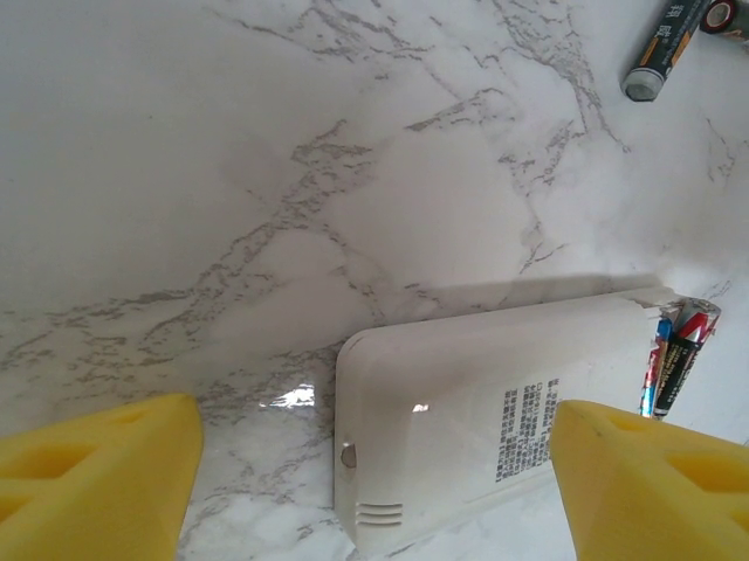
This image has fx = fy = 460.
gripper-frame offset to the battery @ x=674, y=29? Answer: 3.2 inches to the right, then 2.8 inches up, then 3.0 inches forward
